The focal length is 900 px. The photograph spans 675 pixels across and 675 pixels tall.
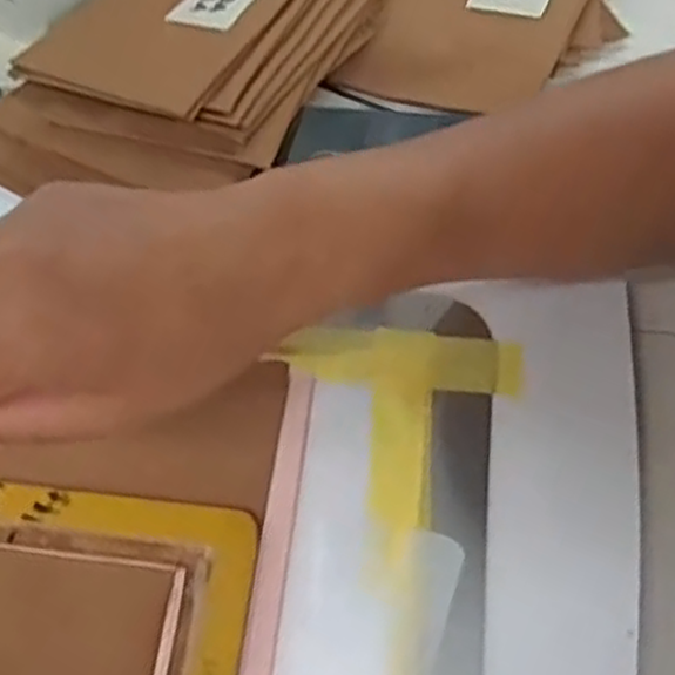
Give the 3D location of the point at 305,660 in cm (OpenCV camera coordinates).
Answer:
(-1.1, 11.5, 31.8)

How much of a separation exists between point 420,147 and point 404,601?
0.538 feet

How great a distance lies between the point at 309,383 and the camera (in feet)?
1.20

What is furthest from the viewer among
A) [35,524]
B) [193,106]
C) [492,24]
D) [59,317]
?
[492,24]

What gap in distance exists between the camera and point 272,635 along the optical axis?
0.32 meters

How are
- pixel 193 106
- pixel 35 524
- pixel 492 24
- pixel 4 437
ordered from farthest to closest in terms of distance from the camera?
1. pixel 492 24
2. pixel 193 106
3. pixel 35 524
4. pixel 4 437

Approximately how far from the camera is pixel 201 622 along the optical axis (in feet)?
1.05

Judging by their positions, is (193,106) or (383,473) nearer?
(383,473)

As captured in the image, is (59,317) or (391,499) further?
(391,499)

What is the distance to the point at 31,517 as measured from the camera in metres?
0.34

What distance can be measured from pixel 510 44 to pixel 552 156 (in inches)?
6.11

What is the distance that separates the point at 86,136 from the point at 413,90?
0.17 meters

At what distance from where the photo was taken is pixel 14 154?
1.385ft

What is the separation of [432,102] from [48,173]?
0.630 feet

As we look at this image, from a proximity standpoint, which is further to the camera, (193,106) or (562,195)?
(193,106)

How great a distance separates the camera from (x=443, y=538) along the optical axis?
33.8cm

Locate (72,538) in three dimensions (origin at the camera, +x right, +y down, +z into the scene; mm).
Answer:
(-101, 77, 338)

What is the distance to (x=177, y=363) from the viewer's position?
0.927ft

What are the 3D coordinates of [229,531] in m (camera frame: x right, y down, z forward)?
(-0.041, 0.073, 0.337)

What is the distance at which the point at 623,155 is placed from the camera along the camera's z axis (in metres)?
0.32

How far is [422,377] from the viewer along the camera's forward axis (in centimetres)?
36.7

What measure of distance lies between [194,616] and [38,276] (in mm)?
136

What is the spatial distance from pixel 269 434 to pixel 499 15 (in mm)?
255
